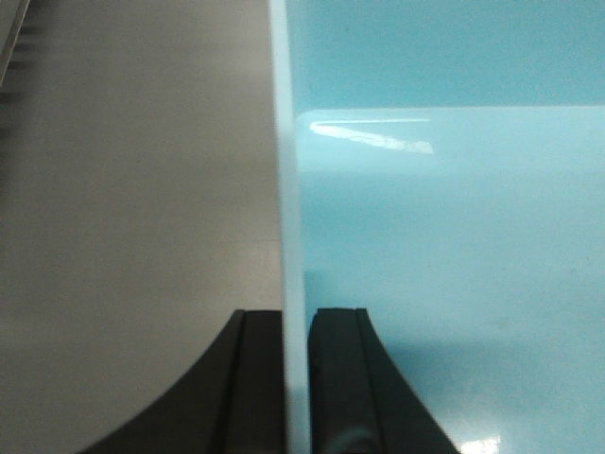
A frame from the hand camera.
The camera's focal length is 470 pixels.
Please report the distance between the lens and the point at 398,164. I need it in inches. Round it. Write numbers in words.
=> eight inches
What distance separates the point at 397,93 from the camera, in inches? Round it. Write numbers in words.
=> eight inches
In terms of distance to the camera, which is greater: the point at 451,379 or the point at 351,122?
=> the point at 351,122
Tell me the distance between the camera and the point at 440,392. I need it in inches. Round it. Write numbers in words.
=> seven inches
